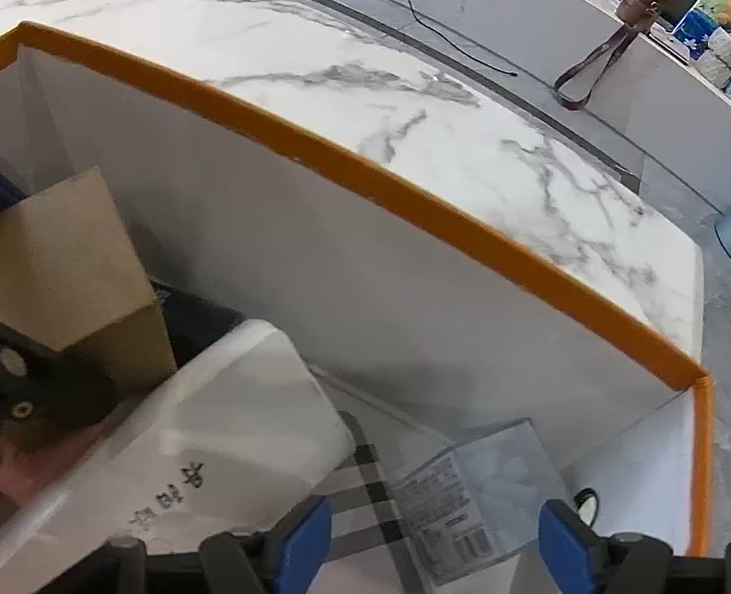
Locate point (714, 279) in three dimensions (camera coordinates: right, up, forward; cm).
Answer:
(87.7, 7.4, 117.5)

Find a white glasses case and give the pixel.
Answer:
[192,443]

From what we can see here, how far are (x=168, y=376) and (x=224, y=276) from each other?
0.075m

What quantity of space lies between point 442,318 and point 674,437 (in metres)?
0.088

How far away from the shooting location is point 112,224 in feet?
0.455

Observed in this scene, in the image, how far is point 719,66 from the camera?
1.229m

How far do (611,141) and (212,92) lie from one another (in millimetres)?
1485

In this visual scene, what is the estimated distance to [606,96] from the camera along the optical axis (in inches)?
54.76

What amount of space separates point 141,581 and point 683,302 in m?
0.411

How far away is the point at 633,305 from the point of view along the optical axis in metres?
0.343

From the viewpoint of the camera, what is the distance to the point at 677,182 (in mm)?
1404

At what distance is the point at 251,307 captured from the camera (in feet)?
0.748

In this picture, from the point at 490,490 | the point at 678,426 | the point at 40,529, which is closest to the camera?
the point at 40,529

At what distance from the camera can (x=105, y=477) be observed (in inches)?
5.13

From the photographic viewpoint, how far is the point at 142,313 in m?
0.130

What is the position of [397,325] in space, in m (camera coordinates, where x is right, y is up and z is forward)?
(0.011, -0.010, 0.197)

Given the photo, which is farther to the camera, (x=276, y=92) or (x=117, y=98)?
(x=276, y=92)

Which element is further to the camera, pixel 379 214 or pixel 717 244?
pixel 717 244

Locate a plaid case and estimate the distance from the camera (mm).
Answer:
[372,545], 181 mm
